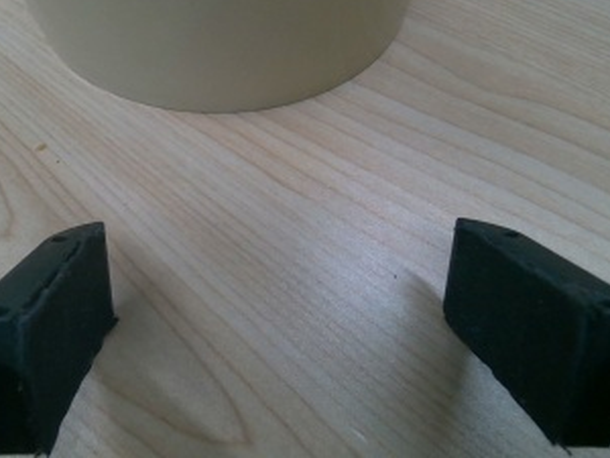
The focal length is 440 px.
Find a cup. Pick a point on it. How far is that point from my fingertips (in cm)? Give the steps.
Where the fingertips would meet: pixel (276, 239), depth ≈ 11.2 cm
Cup: pixel (192, 39), depth ≈ 11.0 cm
Ahead = object depth − fingertip depth = 11.0 − 11.2 = -0.2 cm
Right of the fingertips ≈ -2.1 cm
Down from the fingertips ≈ -5.0 cm
Distance = √(ahead² + right² + down²) = √((-0.2)² + (-2.1)² + (-5.0)²) = 5.4 cm
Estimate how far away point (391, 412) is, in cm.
9.1
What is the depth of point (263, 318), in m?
0.101
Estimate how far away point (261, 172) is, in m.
0.121
